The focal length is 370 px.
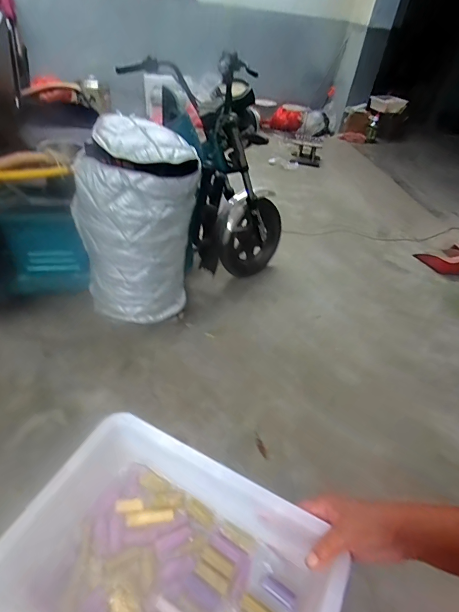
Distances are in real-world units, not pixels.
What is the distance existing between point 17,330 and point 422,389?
1.796 m

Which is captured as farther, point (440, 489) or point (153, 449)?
point (440, 489)

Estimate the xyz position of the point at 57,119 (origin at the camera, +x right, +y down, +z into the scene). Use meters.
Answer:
(-0.793, -0.863, 1.693)

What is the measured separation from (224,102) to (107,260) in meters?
0.823

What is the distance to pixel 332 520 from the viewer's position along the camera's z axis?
1.262 ft

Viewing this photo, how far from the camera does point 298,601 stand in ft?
1.305

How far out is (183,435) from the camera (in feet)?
4.417

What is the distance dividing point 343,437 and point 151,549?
1.100m

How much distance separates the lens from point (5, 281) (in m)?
1.483

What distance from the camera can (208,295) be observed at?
2095 mm

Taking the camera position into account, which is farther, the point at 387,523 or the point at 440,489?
the point at 440,489

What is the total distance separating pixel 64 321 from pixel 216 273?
0.834 metres

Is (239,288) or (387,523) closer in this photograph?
(387,523)

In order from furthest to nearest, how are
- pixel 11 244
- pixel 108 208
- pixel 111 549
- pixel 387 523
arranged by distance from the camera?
1. pixel 11 244
2. pixel 108 208
3. pixel 111 549
4. pixel 387 523

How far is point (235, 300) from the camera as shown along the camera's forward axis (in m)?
2.119

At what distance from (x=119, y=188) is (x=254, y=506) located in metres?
0.932

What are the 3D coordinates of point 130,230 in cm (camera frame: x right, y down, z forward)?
(-30.6, -23.4, 113.8)

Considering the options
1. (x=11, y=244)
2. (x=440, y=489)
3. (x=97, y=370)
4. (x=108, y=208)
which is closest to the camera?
(x=108, y=208)

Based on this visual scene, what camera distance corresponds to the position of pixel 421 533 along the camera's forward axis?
35.9 centimetres

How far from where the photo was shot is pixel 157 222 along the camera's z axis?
1.147m

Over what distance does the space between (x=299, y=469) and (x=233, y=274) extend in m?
1.138

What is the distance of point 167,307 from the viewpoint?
4.762 ft

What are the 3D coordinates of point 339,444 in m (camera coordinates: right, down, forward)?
(0.410, 0.515, 1.364)
